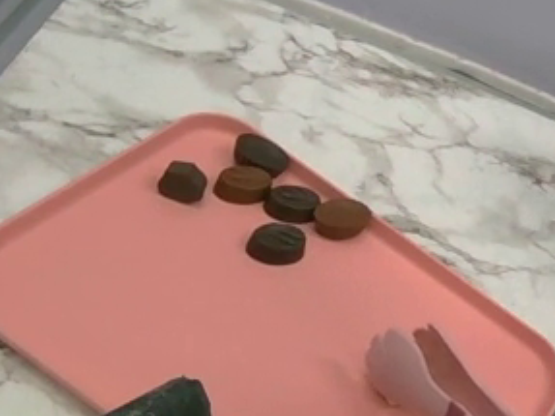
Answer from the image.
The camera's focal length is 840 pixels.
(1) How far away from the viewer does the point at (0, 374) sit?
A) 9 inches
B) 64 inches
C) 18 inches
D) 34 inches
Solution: C
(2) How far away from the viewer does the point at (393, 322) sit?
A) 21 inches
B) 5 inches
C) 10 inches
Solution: A
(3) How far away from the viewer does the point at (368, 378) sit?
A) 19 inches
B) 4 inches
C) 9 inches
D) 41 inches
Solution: A
